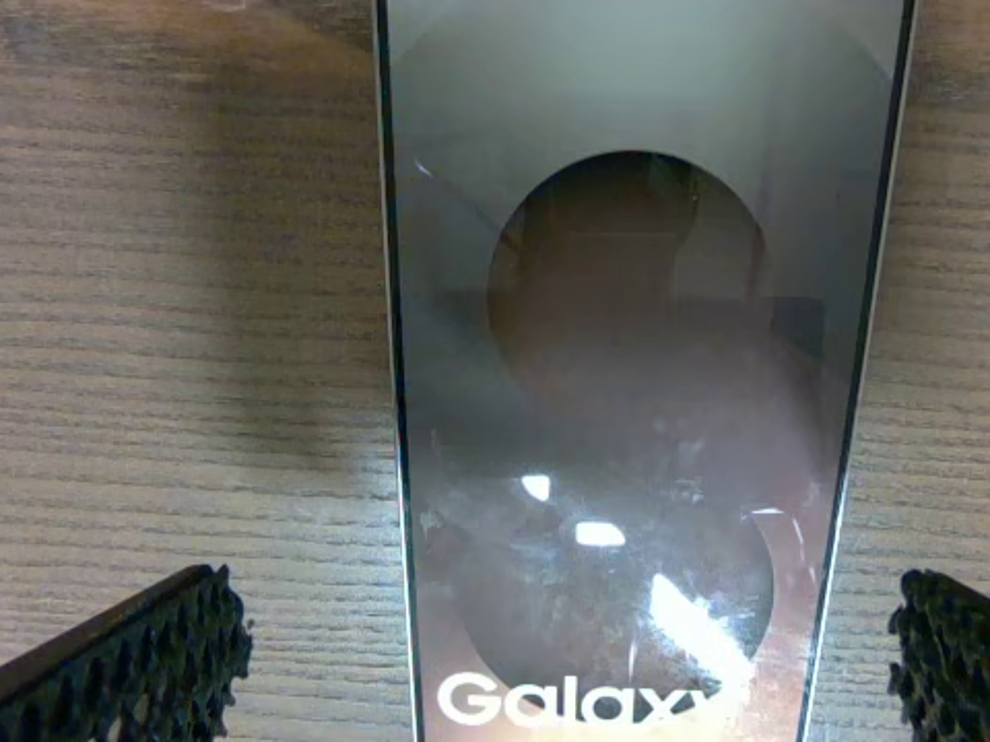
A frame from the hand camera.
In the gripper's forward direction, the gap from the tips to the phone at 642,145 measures 3.4 cm.
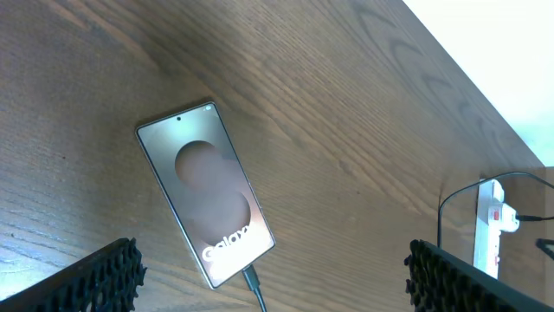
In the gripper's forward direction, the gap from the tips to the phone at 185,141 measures 16.6 cm.
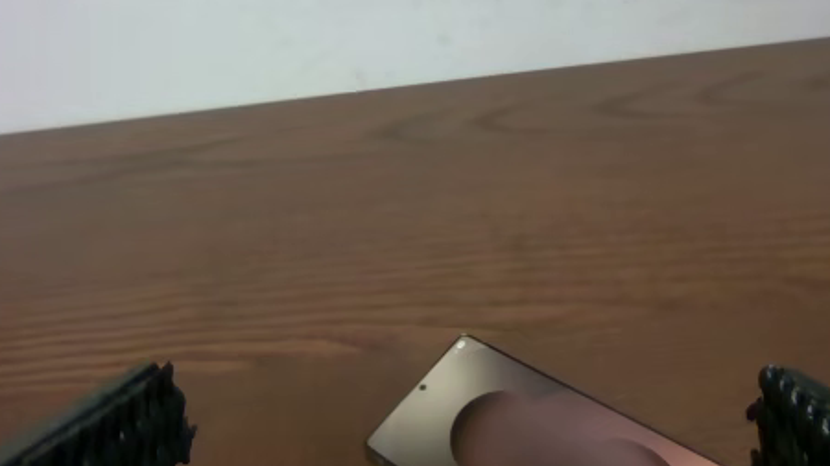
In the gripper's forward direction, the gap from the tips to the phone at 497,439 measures 11.7 cm.
